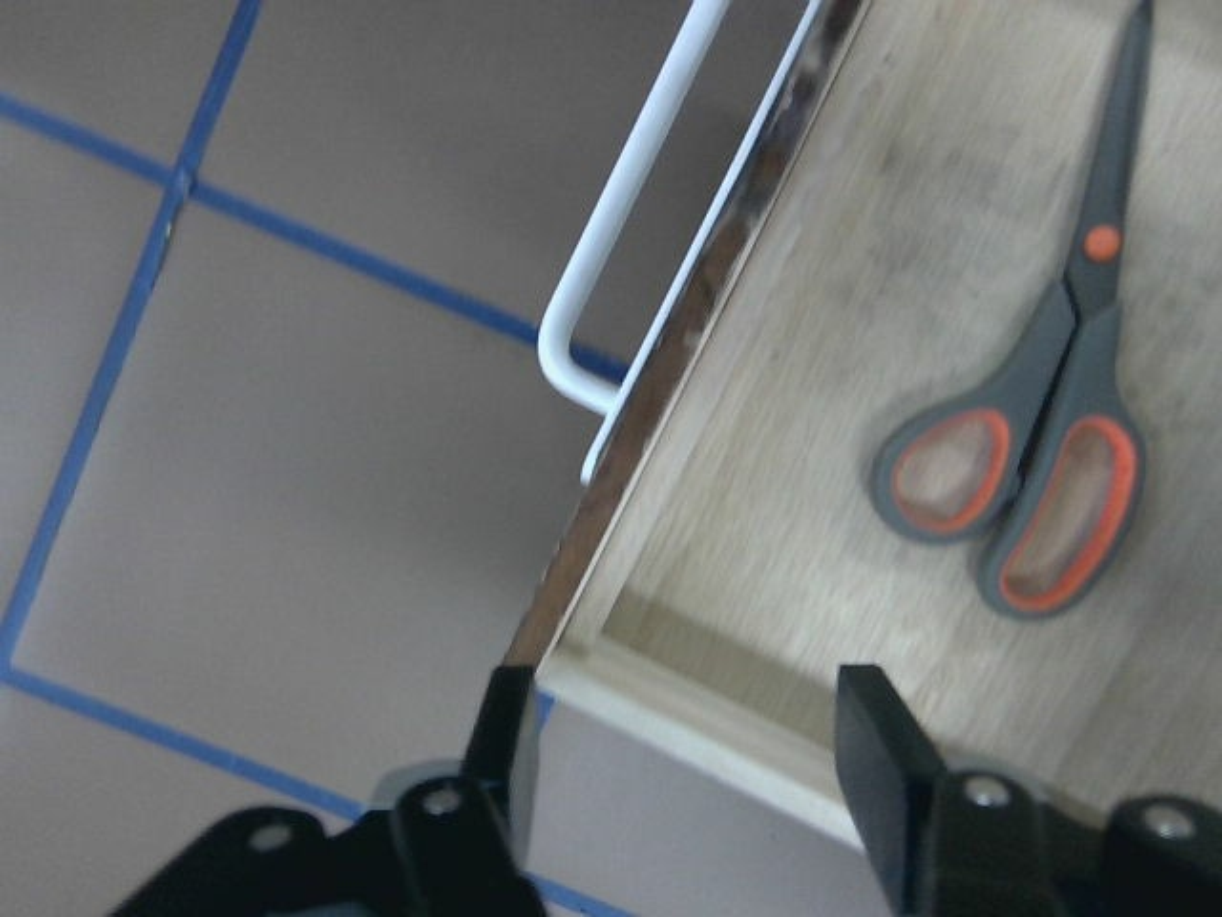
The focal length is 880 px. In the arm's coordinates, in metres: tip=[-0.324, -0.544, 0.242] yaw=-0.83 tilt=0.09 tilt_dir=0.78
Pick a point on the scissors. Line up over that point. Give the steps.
Scissors: at (1037, 449)
Spot straight below the gripper: (656, 634)
Error right in the picture ~ 0.114 m
Error up in the picture ~ 0.058 m
Picture right, in the arm's axes = (cos(yaw), sin(yaw)) = (cos(-0.83), sin(-0.83)) = (0.675, -0.738)
Picture up, in the arm's axes = (-sin(yaw), cos(yaw)) = (0.738, 0.675)
Move = error right * picture right + error up * picture up = 0.114 * (0.675, -0.738) + 0.058 * (0.738, 0.675) = (0.120, -0.045) m
New position = tip + move = (-0.324, -0.544) + (0.120, -0.045) = (-0.204, -0.589) m
Length of the move = sqrt(0.120**2 + (-0.045)**2) = 0.128 m
Already lined up (within 0.02 m)? 0.128 >= 0.02, so no
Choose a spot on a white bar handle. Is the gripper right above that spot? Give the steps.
White bar handle: at (569, 381)
Spot straight below the gripper: (656, 634)
Error right in the picture ~ -0.026 m
Error up in the picture ~ 0.080 m
Picture right, in the arm's axes = (cos(yaw), sin(yaw)) = (cos(-0.83), sin(-0.83)) = (0.675, -0.738)
Picture up, in the arm's axes = (-sin(yaw), cos(yaw)) = (0.738, 0.675)
Move = error right * picture right + error up * picture up = -0.026 * (0.675, -0.738) + 0.080 * (0.738, 0.675) = (0.041, 0.073) m
New position = tip + move = (-0.324, -0.544) + (0.041, 0.073) = (-0.283, -0.471) m
Length of the move = sqrt(0.041**2 + 0.073**2) = 0.084 m
Lined up (within 0.02 m)? 0.084 >= 0.02, so no
